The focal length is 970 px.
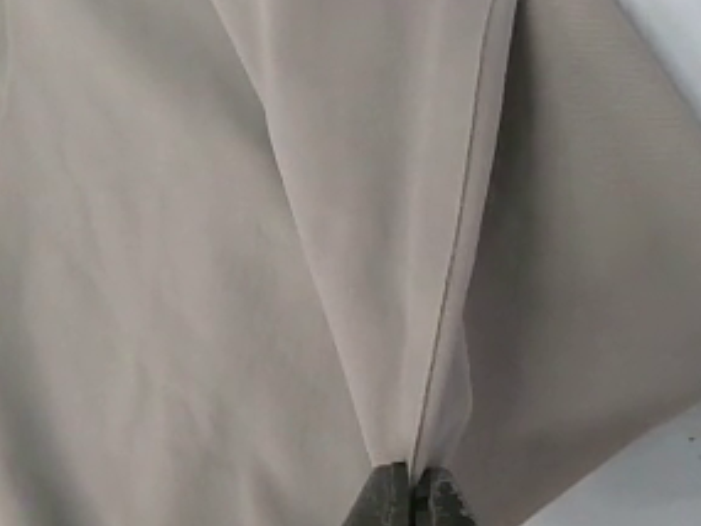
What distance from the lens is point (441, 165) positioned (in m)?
0.16

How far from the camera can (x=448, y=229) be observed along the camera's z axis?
0.533ft

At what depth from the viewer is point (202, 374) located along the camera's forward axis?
0.630 ft

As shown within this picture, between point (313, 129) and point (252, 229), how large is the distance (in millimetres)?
25

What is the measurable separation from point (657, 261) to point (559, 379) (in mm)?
26

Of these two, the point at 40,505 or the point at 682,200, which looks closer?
the point at 682,200

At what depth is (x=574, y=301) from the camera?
163 mm

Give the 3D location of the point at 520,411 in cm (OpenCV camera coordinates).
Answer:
(3.0, 2.6, 16.5)

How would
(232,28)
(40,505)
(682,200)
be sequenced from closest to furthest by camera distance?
(682,200) < (232,28) < (40,505)

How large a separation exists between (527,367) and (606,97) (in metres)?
0.05

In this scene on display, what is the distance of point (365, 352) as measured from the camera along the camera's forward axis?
16.8 cm

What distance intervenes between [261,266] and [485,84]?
5.5cm

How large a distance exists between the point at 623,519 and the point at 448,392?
0.04 metres

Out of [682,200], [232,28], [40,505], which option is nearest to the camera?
[682,200]

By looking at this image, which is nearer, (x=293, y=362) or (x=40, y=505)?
(x=293, y=362)

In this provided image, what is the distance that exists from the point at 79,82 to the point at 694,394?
5.17 inches

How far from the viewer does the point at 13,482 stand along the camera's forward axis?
0.694ft

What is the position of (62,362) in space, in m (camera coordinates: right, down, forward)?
(-0.060, 0.021, 0.205)

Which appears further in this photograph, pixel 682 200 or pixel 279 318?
pixel 279 318

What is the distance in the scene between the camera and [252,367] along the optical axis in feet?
0.62

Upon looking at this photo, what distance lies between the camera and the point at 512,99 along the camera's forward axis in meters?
0.16

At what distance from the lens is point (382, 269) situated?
0.547ft

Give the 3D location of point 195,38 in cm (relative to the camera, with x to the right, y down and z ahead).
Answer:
(-2.8, -4.1, 18.8)
